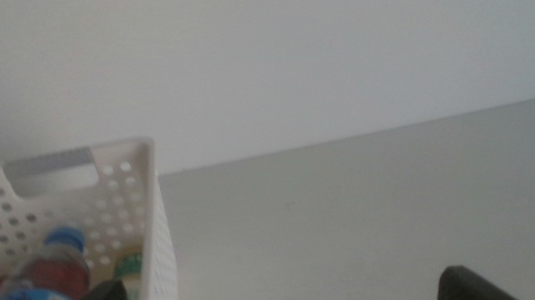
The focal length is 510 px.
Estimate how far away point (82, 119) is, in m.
0.593
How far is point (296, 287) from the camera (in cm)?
48.5
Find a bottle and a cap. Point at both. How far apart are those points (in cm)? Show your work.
Bottle: at (45, 284), depth ≈ 37.0 cm
Cap: at (67, 235), depth ≈ 44.1 cm
Gap across the image ≈ 3.1 cm
Depth gap = 44.1 − 37.0 = 7.1 cm
Distance = √(gap across the image² + depth gap²) = √(3.1² + 7.1²) = 7.7 cm
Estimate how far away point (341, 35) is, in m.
0.587
